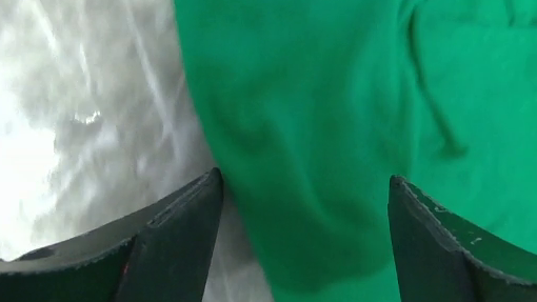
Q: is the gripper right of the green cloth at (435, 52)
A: No
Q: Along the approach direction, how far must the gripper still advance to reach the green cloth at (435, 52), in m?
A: 0.07 meters
